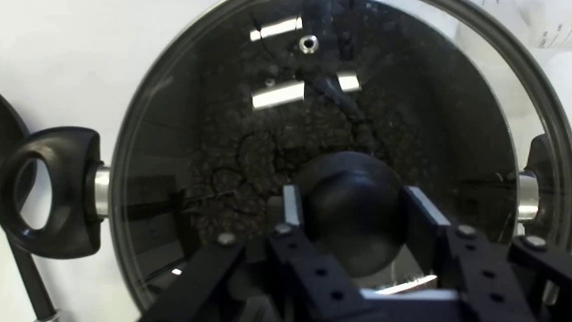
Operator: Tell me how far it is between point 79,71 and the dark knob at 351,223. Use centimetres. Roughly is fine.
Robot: Approximately 29 centimetres.
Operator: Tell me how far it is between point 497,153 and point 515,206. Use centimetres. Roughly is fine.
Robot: Approximately 3 centimetres.
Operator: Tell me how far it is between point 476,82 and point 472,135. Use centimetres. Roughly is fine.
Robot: Approximately 3 centimetres.
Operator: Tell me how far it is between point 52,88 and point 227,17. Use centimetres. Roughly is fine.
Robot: Approximately 20 centimetres.
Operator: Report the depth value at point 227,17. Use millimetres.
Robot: Point 227,17 sits about 215 millimetres away.
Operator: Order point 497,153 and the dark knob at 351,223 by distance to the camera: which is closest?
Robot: It's the dark knob at 351,223.
